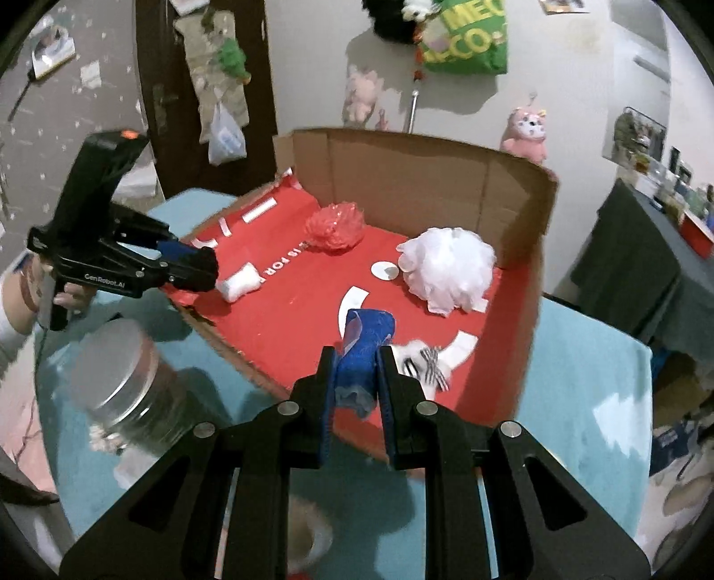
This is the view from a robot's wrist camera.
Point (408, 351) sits 21.0 centimetres from the camera.
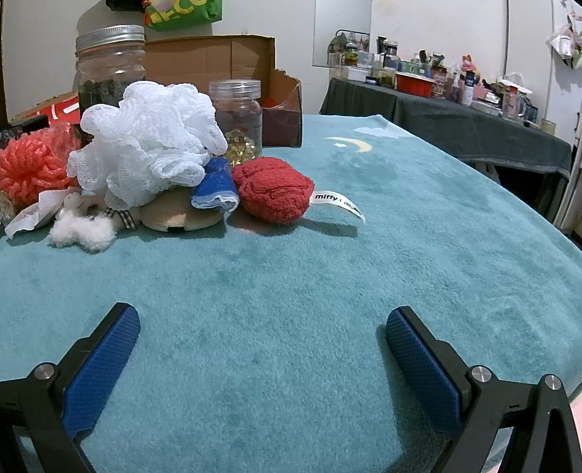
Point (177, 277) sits 12.8 centimetres from the camera.
